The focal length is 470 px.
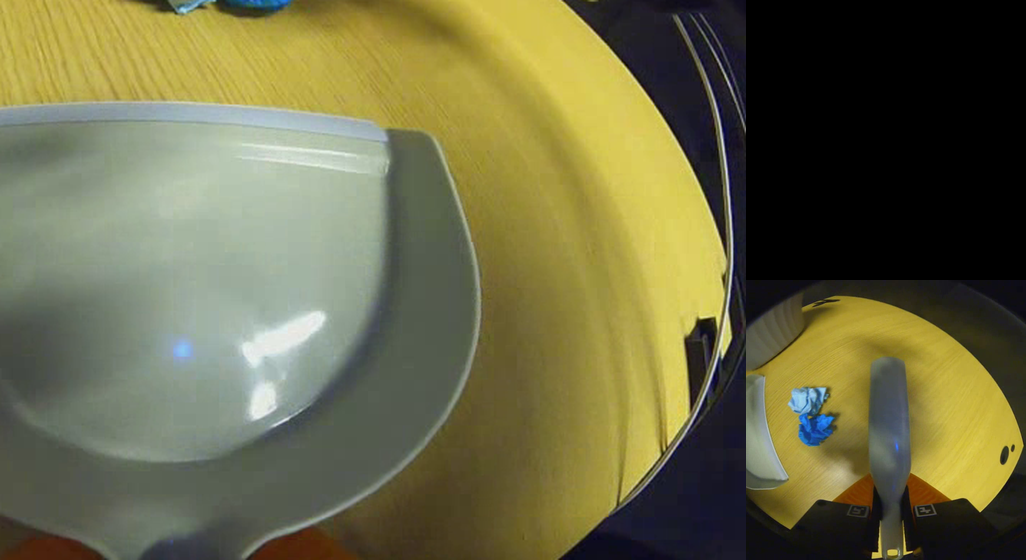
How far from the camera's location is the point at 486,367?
0.207 m

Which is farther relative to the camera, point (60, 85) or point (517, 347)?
point (517, 347)

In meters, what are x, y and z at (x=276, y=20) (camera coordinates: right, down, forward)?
(-0.032, -0.155, 0.205)

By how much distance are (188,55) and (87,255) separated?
0.123 meters

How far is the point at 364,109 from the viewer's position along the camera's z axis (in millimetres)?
211

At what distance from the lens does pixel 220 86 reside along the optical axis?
18.1cm

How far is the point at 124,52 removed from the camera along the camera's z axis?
16.4 centimetres

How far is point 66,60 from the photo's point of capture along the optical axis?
0.151 metres

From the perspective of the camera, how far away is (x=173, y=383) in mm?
130

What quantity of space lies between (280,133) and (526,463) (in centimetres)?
20.7

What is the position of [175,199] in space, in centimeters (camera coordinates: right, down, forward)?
(-6.4, -3.2, 14.1)

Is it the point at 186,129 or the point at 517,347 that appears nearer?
the point at 186,129

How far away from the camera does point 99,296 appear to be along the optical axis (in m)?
0.125

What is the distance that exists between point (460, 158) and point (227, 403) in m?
0.176

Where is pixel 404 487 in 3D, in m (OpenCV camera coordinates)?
(0.020, 0.096, 0.178)

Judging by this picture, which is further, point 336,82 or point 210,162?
point 336,82

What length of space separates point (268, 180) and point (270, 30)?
4.44 inches

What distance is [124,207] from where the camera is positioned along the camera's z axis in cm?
13.3

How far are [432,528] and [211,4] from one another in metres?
0.305

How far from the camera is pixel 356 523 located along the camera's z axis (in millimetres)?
165

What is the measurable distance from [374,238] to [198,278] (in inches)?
2.67
